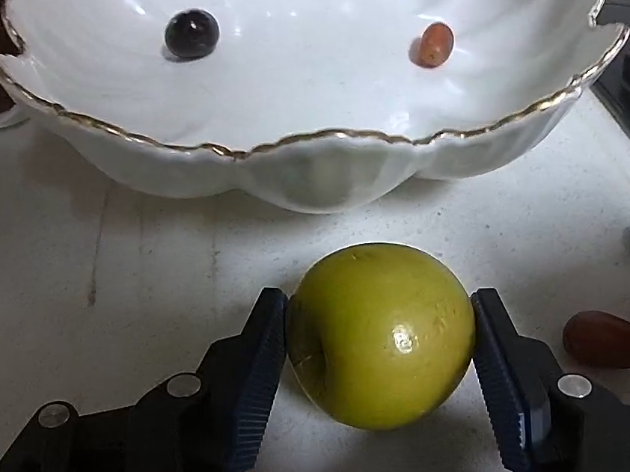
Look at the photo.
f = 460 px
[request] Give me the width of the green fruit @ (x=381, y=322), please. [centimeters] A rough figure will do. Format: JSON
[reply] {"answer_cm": 4}
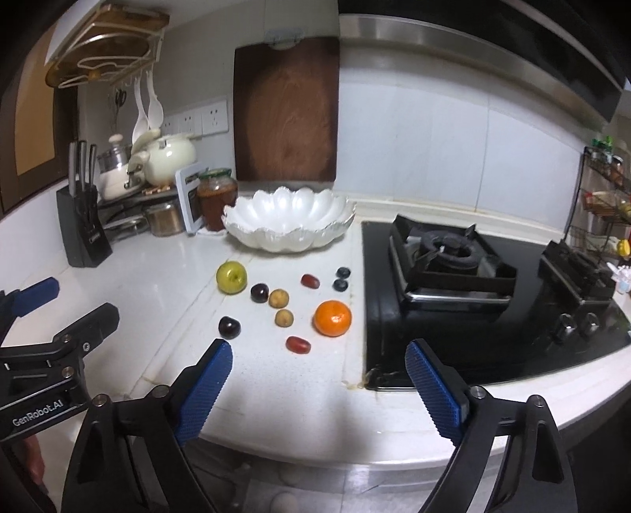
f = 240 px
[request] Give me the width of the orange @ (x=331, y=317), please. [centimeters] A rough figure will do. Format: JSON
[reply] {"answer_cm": 4}
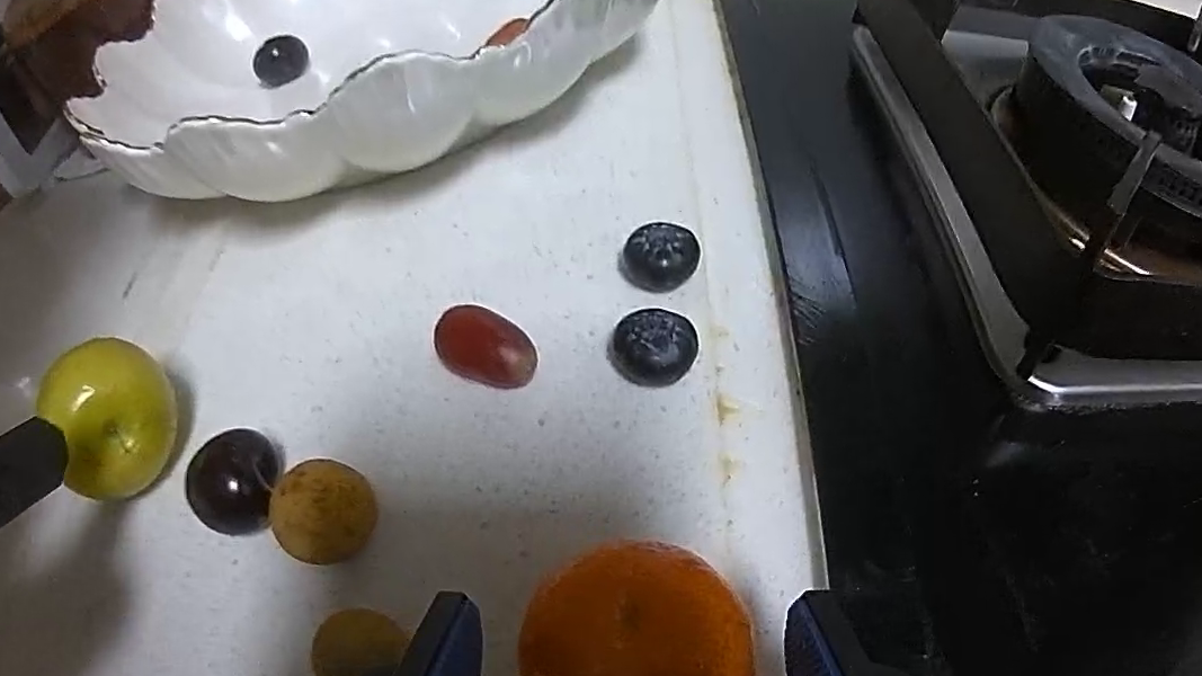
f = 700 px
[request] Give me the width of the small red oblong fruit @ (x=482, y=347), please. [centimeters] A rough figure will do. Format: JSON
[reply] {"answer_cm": 2}
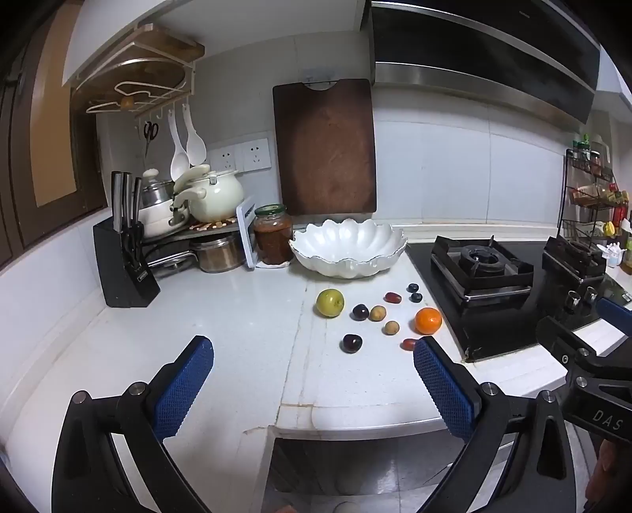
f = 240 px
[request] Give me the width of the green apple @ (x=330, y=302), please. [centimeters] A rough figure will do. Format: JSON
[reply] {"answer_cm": 5}
